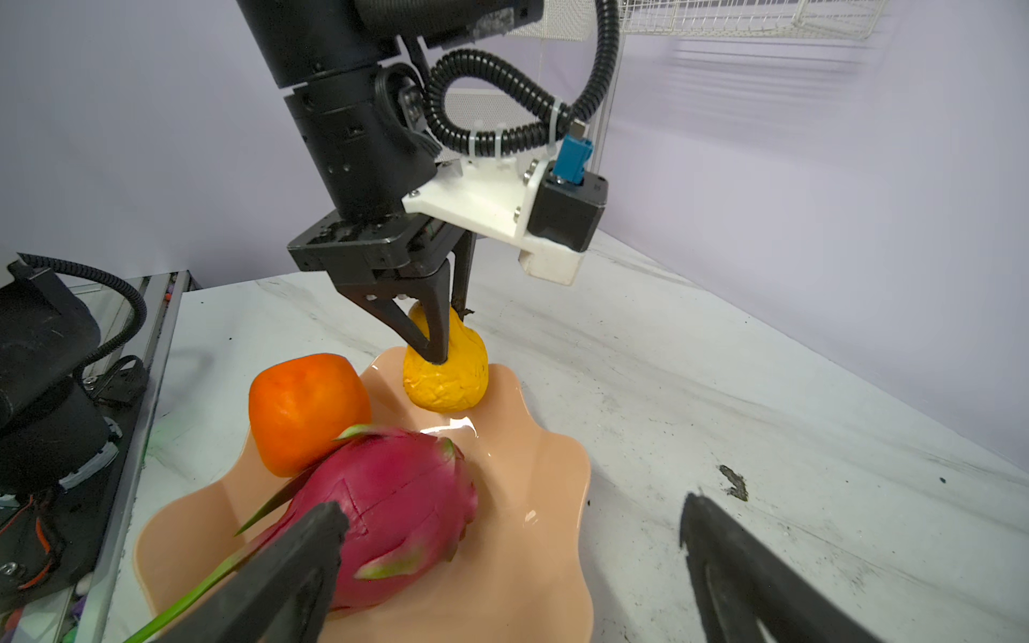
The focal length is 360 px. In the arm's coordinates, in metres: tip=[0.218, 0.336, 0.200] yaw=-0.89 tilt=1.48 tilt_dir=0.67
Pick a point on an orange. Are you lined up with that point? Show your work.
Orange: at (308, 396)
Where the gripper would land, going straight down: below the picture
Offset right in the picture ≈ -0.118 m
Offset up in the picture ≈ 0.116 m
Picture right, in the arm's axes = (cos(yaw), sin(yaw)) = (cos(-0.89), sin(-0.89)) = (0.629, -0.777)
Picture up, in the arm's axes = (-sin(yaw), cos(yaw)) = (0.777, 0.629)
Move = offset right × picture right + offset up × picture up = -0.118 × (0.629, -0.777) + 0.116 × (0.777, 0.629) = (0.016, 0.165) m
Target = tip + move = (0.218, 0.336) + (0.016, 0.165) = (0.234, 0.501) m
Length of the move = √(0.016² + 0.165²) = 0.166 m
Lined up (within 0.02 m)? 0.166 ≥ 0.02, so no
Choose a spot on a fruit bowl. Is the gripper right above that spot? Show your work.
Fruit bowl: at (509, 590)
Where the gripper would land, going straight down: below the picture
Offset right in the picture ≈ 0.015 m
Offset up in the picture ≈ 0.049 m
Picture right, in the arm's axes = (cos(yaw), sin(yaw)) = (cos(-0.89), sin(-0.89)) = (0.629, -0.777)
Picture up, in the arm's axes = (-sin(yaw), cos(yaw)) = (0.777, 0.629)
Move = offset right × picture right + offset up × picture up = 0.015 × (0.629, -0.777) + 0.049 × (0.777, 0.629) = (0.048, 0.019) m
Target = tip + move = (0.218, 0.336) + (0.048, 0.019) = (0.266, 0.355) m
Length of the move = √(0.048² + 0.019²) = 0.052 m
Lined up (within 0.02 m)? 0.052 ≥ 0.02, so no
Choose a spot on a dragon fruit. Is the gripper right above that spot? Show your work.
Dragon fruit: at (394, 476)
Where the gripper would land, going straight down: below the picture
Offset right in the picture ≈ -0.054 m
Offset up in the picture ≈ 0.071 m
Picture right, in the arm's axes = (cos(yaw), sin(yaw)) = (cos(-0.89), sin(-0.89)) = (0.629, -0.777)
Picture up, in the arm's axes = (-sin(yaw), cos(yaw)) = (0.777, 0.629)
Move = offset right × picture right + offset up × picture up = -0.054 × (0.629, -0.777) + 0.071 × (0.777, 0.629) = (0.021, 0.087) m
Target = tip + move = (0.218, 0.336) + (0.021, 0.087) = (0.239, 0.423) m
Length of the move = √(0.021² + 0.087²) = 0.089 m
Lined up (within 0.02 m)? 0.089 ≥ 0.02, so no
